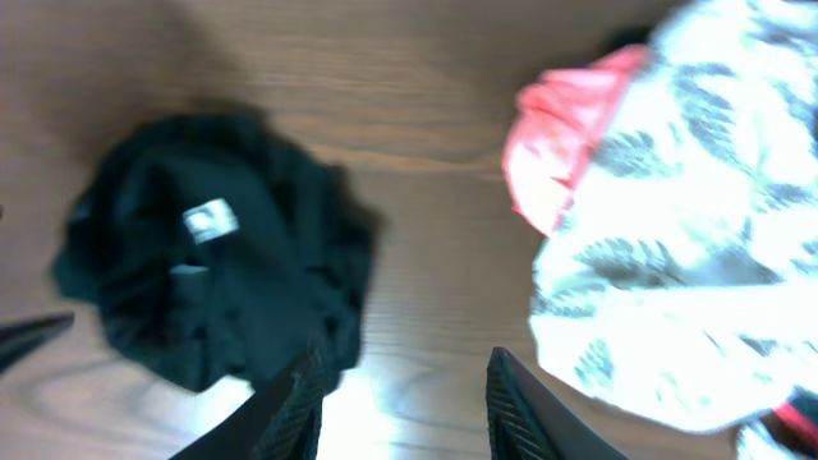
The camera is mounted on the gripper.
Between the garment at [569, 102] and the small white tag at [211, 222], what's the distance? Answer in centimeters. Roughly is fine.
31 centimeters
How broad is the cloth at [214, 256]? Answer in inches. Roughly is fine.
10 inches
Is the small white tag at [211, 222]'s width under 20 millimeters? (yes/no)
no
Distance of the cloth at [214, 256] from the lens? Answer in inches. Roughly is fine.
13 inches
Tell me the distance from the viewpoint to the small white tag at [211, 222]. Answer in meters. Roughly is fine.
0.33 meters
